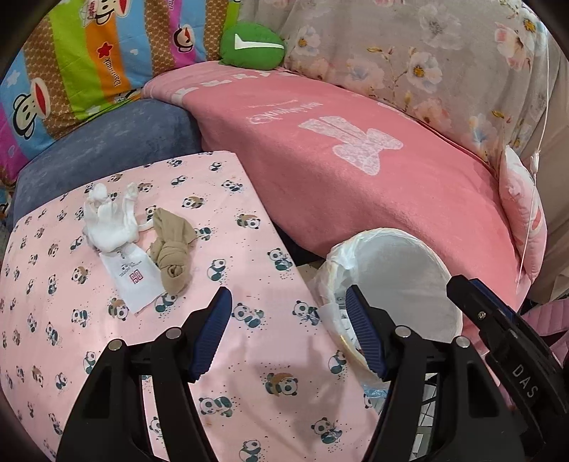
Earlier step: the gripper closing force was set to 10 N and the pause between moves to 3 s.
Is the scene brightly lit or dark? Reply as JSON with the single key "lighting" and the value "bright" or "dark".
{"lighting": "bright"}

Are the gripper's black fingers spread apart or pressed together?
The gripper's black fingers are spread apart.

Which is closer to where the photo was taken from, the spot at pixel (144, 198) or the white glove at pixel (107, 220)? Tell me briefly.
I'd say the white glove at pixel (107, 220).

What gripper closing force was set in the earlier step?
The gripper closing force was set to 10 N.

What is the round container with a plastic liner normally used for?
It is normally used for collecting rubbish.

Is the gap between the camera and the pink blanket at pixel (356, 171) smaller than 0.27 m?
No.

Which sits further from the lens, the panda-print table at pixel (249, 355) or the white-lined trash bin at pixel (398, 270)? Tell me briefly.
I'd go with the white-lined trash bin.

